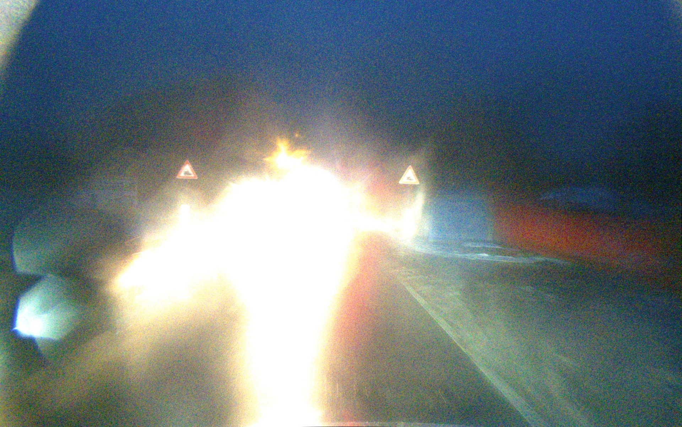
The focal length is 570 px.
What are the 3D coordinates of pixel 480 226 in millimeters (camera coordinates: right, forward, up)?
(5671, 24291, -651)

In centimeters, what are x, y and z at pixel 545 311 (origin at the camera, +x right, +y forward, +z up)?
(328, 947, -159)

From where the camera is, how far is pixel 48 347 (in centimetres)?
465

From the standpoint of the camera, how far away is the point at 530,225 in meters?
21.0

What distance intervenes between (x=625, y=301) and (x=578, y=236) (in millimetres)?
5940

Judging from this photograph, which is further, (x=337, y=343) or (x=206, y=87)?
(x=206, y=87)

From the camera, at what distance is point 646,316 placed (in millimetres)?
9841

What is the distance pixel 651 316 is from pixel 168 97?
19.6 metres

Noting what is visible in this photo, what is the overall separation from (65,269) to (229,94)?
65.5 feet

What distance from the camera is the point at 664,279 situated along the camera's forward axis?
13278 millimetres

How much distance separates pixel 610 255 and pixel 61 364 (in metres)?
14.3

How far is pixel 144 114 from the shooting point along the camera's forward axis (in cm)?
2352

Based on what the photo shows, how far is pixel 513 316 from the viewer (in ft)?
27.3

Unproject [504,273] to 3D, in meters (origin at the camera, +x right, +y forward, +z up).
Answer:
(4.20, 15.20, -1.61)

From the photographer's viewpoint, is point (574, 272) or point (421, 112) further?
point (421, 112)

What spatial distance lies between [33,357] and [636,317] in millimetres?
8718

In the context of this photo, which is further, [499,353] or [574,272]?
[574,272]

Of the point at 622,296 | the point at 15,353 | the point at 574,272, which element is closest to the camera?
the point at 15,353

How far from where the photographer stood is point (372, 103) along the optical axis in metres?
24.2

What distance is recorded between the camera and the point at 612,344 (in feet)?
22.3

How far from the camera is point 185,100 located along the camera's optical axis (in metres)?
23.9

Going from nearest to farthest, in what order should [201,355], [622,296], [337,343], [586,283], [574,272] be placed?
[201,355]
[337,343]
[622,296]
[586,283]
[574,272]

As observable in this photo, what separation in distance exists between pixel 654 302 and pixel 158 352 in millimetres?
9745
